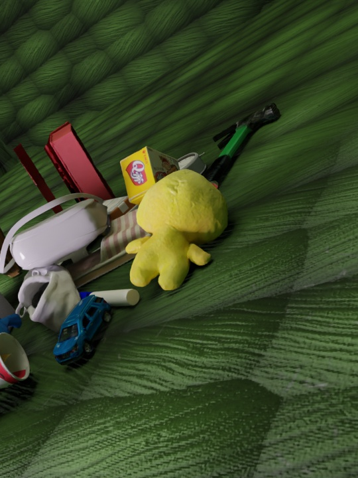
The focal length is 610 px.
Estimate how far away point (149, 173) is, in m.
1.050
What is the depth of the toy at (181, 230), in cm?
85.5
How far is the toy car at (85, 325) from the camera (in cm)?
83.5
